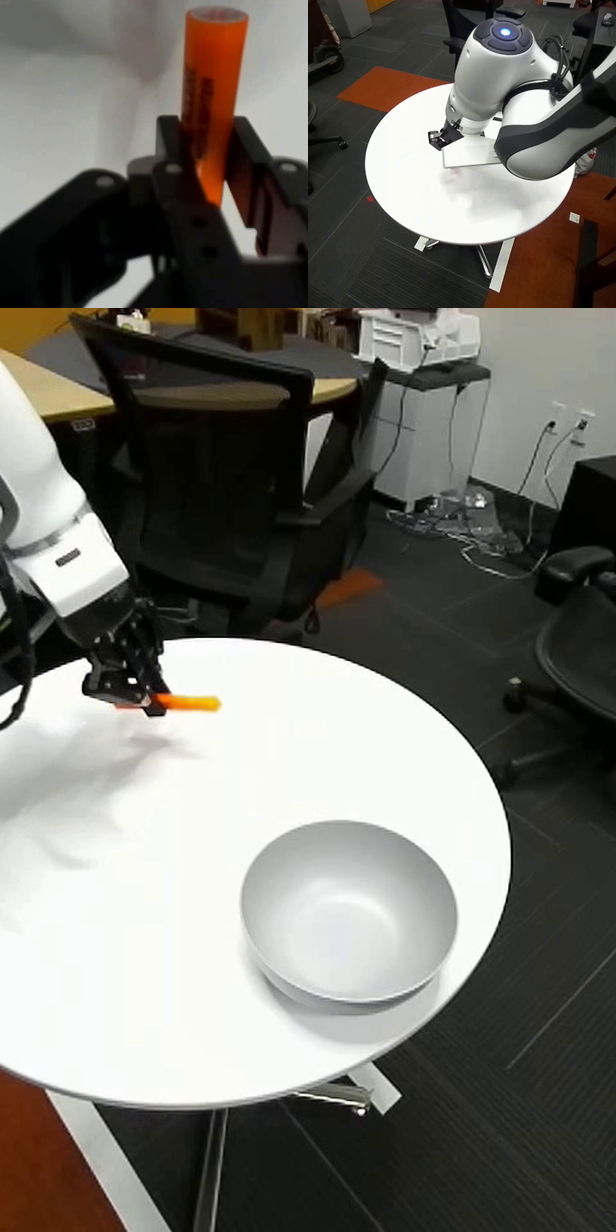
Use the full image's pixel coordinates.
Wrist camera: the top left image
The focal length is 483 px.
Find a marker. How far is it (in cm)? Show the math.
Position in the image: (215, 67)
Edges: (182, 100), (234, 108)
Size in the image = √((234 − 182)² + (108 − 100)²) = 53 px
True size ≈ 1.6 cm
Depth = focal length × true size / size in the image = 483 × 1.6 / 53 = 14.6 cm
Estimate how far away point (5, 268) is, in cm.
9.1
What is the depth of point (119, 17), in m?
0.185
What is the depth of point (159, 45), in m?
0.197
